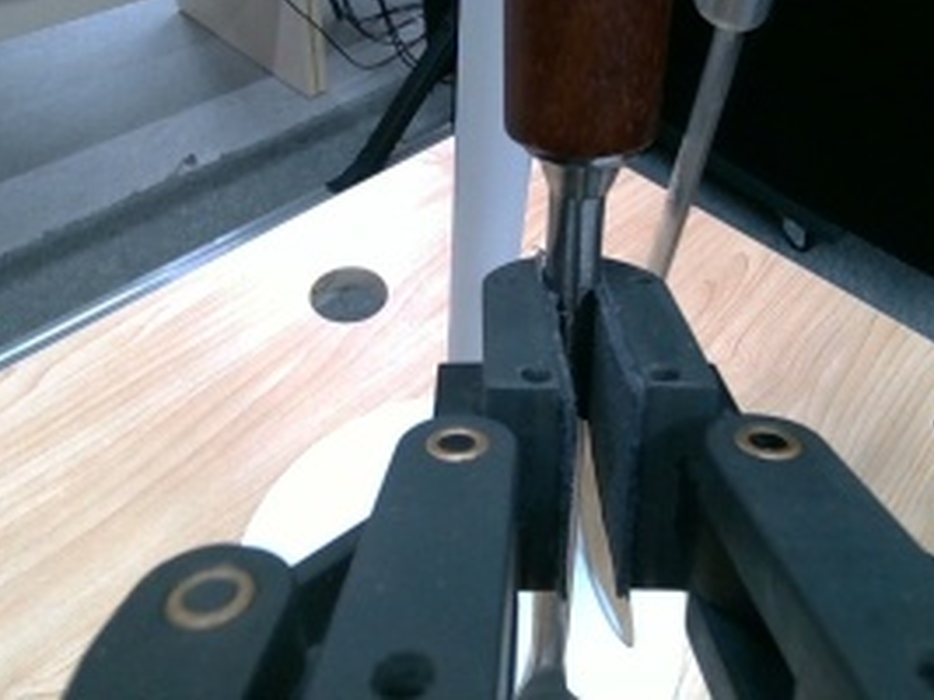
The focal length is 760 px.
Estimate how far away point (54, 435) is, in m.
0.402
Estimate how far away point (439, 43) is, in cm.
137.0
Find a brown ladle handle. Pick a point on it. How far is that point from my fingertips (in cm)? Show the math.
Where the fingertips would meet: at (555, 330), depth ≈ 11.4 cm
Brown ladle handle: at (592, 1), depth ≈ 8.4 cm
Forward = object depth − fingertip depth = 8.4 − 11.4 = -3.0 cm
Right of the fingertips ≈ 0.2 cm
Down from the fingertips ≈ -3.8 cm
Distance = √(forward² + right² + down²) = √((-3.0)² + 0.2² + (-3.8)²) = 4.8 cm
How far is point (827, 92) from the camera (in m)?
1.123
